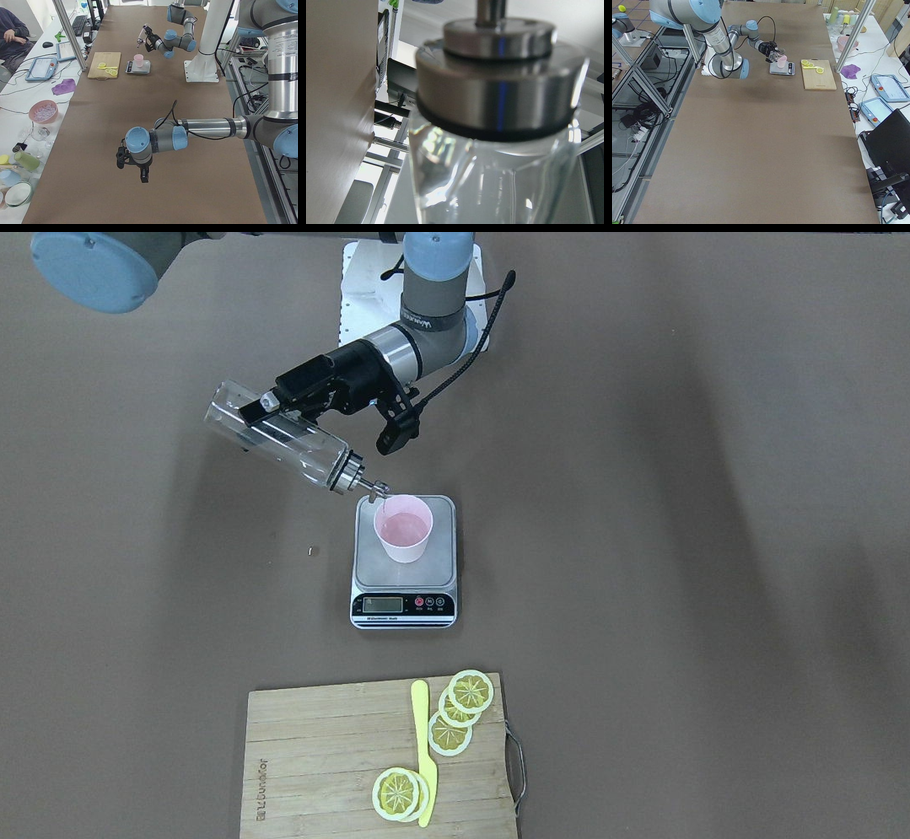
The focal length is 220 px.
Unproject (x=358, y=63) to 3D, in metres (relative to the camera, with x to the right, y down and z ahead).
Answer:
(-0.267, -0.130, 0.590)

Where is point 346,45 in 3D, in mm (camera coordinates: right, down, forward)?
(-244, -147, 481)

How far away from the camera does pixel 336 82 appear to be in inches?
19.47

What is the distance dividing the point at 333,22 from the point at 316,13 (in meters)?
0.060

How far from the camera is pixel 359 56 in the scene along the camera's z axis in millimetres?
583

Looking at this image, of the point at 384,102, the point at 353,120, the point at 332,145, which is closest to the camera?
the point at 332,145

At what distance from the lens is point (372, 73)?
0.763 metres

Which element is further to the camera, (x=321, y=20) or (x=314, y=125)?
(x=314, y=125)

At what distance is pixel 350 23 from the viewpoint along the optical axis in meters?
0.465

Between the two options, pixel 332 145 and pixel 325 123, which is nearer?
pixel 325 123

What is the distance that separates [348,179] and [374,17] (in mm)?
697

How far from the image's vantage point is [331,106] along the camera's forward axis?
51.2 centimetres

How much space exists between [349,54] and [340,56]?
4.9 centimetres

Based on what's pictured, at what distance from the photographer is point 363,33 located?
21.73 inches

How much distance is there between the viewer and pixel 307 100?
0.395 meters

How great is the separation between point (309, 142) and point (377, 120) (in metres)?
0.636

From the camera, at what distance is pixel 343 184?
89.3 cm

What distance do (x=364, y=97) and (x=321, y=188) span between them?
315mm

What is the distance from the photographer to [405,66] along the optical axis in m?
0.802

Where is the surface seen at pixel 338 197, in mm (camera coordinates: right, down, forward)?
(-478, 353, 878)

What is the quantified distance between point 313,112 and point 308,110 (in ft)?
0.067

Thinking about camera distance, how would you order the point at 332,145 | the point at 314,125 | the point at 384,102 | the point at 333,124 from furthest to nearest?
1. the point at 384,102
2. the point at 332,145
3. the point at 333,124
4. the point at 314,125

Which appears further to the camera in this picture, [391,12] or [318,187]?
[391,12]
